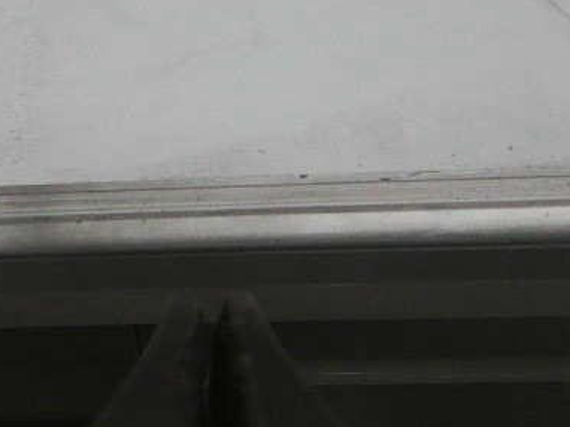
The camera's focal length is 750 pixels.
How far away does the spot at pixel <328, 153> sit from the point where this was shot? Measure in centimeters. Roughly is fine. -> approximately 21 cm
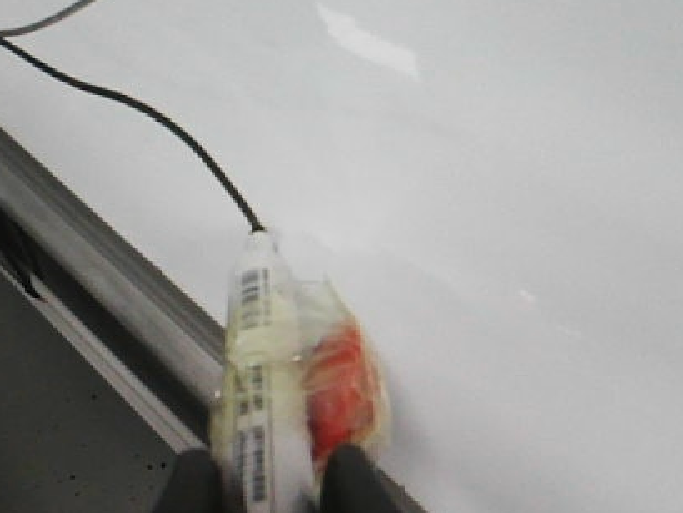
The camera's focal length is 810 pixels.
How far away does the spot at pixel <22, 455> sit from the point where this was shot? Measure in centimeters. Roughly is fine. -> approximately 111 cm
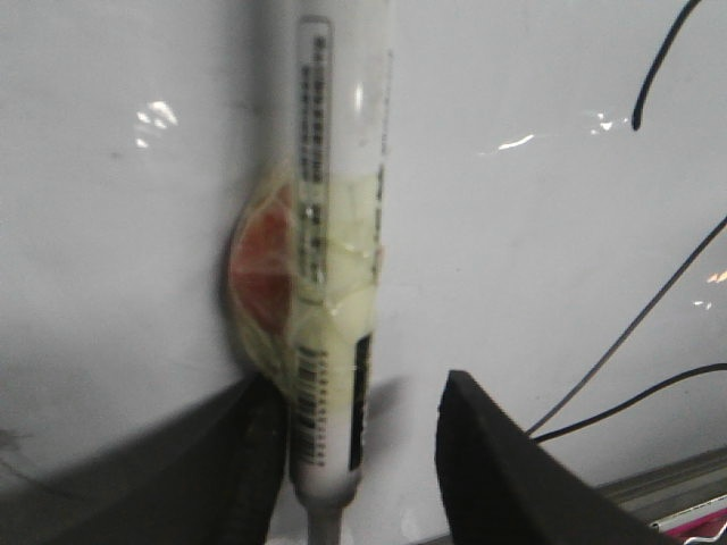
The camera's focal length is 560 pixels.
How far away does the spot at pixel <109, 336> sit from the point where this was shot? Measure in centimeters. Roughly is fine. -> approximately 10 cm
